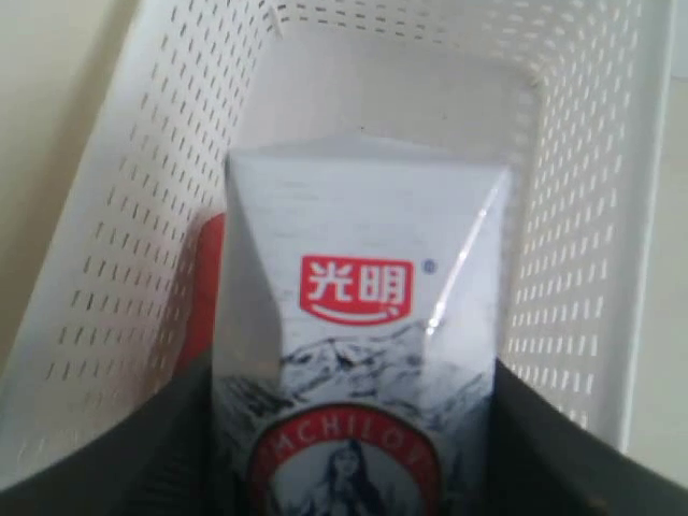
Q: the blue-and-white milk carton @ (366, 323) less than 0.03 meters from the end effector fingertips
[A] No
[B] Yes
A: A
